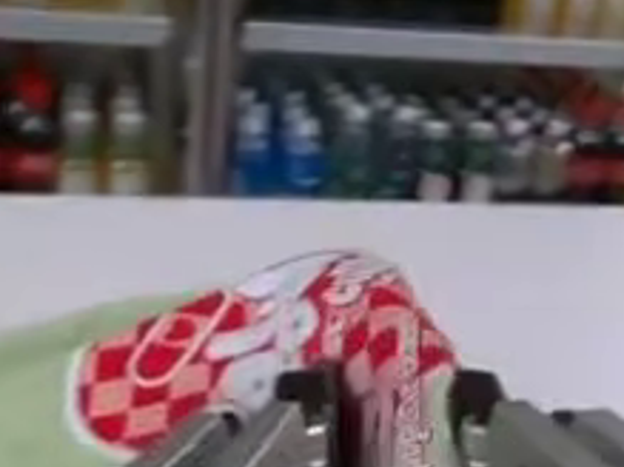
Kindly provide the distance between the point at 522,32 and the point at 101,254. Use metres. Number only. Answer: 1.14
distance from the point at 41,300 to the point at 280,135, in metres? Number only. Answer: 1.05
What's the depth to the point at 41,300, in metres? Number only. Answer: 0.42
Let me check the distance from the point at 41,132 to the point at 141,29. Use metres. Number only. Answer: 0.20
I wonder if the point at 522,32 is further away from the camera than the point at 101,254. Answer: yes
